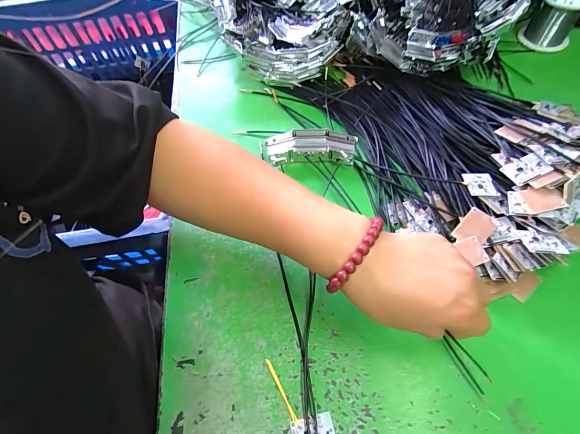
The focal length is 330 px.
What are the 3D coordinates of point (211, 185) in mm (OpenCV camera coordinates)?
(-61, -24, 252)

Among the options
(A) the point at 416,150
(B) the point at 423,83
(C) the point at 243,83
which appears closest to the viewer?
(A) the point at 416,150

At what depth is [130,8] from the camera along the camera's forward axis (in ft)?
2.50

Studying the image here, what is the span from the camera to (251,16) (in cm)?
46.2

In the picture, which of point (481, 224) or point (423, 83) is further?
point (423, 83)

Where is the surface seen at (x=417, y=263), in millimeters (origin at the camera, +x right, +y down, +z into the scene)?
(86, 32, 224)

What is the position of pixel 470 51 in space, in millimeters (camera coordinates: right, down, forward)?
(207, -190, 377)

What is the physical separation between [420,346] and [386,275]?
0.10 m

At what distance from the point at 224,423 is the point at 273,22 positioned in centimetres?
46.8

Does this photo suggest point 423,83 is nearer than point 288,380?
No

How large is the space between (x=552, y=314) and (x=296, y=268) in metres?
0.23

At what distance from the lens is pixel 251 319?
0.30 m

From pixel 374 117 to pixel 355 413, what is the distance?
1.012 ft

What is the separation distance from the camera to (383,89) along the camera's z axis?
406mm

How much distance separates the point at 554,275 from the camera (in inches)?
11.70

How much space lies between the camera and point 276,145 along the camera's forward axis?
0.37m

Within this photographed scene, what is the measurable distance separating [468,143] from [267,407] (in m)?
0.32

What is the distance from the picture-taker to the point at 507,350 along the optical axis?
0.28 meters

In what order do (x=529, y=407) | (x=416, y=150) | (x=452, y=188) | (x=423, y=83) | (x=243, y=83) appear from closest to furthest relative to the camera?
(x=529, y=407) < (x=452, y=188) < (x=416, y=150) < (x=423, y=83) < (x=243, y=83)

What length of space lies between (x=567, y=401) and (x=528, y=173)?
185 mm

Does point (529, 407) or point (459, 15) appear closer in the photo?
point (529, 407)

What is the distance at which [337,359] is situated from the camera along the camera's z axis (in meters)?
0.28

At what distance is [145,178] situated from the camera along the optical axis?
0.857 ft
